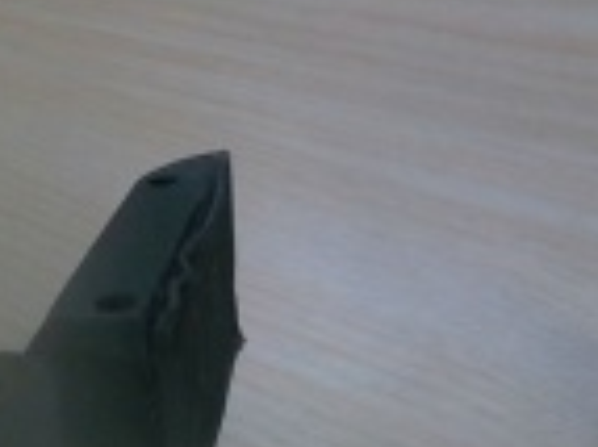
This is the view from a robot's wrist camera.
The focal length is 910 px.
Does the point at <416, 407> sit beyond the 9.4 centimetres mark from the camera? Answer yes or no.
yes
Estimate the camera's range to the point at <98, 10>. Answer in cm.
Maybe 19.7 centimetres.
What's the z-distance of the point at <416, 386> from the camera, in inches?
About 5.5 inches.
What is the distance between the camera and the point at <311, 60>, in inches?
Roughly 6.8 inches.
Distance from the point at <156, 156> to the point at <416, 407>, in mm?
They're about 70 millimetres apart.
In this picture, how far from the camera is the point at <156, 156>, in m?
About 0.175 metres.
